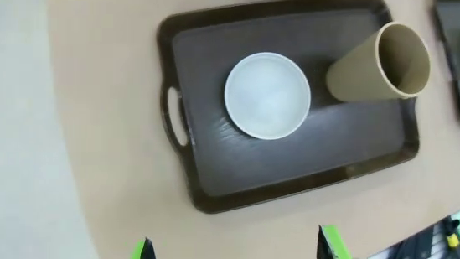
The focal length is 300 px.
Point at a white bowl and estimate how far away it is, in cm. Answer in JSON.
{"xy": [268, 95], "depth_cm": 42.9}
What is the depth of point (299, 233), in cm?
47.4
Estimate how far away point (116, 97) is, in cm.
41.3
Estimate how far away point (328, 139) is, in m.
0.469
